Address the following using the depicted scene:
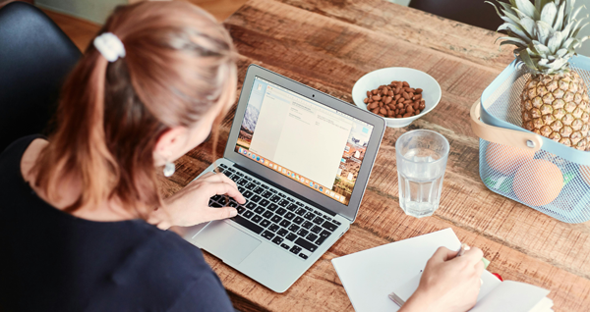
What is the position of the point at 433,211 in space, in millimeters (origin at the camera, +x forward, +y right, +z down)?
(1016, 298, 120)

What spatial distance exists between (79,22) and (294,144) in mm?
2890

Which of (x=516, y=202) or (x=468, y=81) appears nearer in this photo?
(x=516, y=202)

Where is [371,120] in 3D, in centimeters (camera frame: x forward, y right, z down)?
(95, 15, -7)

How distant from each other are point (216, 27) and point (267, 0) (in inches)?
38.4

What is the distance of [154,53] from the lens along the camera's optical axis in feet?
2.07

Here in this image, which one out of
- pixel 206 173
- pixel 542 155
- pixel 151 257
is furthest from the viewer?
pixel 206 173

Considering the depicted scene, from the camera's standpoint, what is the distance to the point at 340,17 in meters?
1.52

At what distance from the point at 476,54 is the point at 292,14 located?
591 millimetres

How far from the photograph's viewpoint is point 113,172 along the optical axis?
705mm

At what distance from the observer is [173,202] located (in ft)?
3.26

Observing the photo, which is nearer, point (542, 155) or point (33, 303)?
point (33, 303)

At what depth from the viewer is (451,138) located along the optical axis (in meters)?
1.16

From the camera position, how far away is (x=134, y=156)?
692mm

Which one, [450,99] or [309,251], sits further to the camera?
[450,99]

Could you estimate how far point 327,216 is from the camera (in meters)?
1.01

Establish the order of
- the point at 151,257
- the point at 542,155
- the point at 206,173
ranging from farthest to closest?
the point at 206,173
the point at 542,155
the point at 151,257

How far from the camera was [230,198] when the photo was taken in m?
1.06

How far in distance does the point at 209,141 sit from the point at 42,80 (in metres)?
0.41

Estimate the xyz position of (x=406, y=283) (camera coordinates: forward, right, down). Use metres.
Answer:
(0.88, 0.21, 0.24)

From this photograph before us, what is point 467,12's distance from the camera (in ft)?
5.95

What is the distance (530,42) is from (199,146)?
804 millimetres

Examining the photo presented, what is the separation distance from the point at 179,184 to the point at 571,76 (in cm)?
90
